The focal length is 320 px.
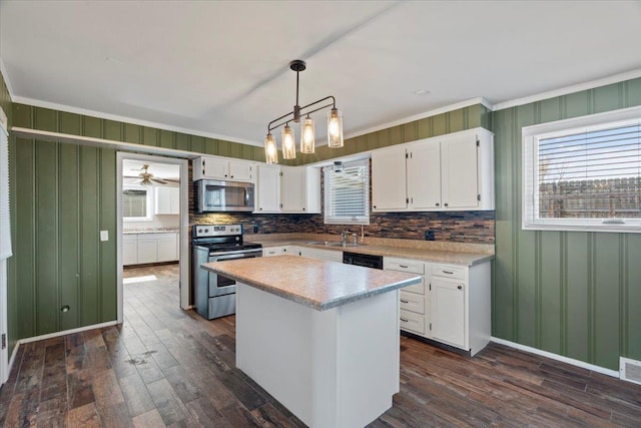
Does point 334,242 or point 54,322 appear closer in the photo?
point 54,322

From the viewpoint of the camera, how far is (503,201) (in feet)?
10.4

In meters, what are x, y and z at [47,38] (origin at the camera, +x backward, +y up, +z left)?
(-2.03, 1.13, 1.75)

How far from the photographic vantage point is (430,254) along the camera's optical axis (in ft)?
11.0

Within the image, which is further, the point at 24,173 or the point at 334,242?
the point at 334,242

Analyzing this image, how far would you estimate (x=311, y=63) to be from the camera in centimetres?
237

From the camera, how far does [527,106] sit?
3.04 meters

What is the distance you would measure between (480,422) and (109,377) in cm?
279

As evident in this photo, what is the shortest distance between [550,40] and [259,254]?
3.76m

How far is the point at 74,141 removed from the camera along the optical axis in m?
3.43

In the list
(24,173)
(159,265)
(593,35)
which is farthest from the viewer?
(159,265)

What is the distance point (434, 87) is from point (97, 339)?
422 cm

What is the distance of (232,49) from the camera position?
7.11 ft

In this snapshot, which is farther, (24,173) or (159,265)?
(159,265)

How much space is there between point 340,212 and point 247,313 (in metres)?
2.79

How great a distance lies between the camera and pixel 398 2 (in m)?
1.71

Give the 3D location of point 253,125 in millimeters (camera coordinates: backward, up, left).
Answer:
(-3998, 1118, 845)

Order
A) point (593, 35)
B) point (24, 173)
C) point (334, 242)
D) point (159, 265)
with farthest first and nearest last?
point (159, 265)
point (334, 242)
point (24, 173)
point (593, 35)

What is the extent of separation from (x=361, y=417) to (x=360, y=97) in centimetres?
265

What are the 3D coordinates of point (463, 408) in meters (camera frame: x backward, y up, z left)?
(-2.14, -1.32, -0.97)

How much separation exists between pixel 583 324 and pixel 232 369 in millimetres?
3046

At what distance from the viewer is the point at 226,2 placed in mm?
1692

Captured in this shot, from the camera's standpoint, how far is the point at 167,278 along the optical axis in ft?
21.1
